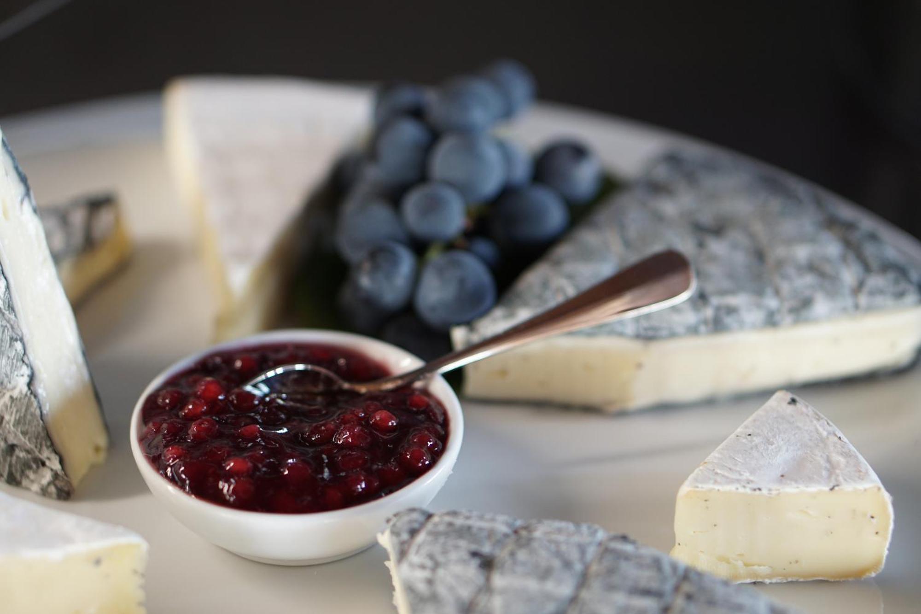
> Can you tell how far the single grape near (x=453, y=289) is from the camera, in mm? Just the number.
358
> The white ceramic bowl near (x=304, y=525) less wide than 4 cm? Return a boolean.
false
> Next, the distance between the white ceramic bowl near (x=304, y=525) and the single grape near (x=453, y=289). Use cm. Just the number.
9.3
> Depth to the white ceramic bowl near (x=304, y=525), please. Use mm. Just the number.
287
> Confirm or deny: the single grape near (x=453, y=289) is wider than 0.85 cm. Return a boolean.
true
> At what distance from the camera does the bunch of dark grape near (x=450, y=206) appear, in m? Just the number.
0.374
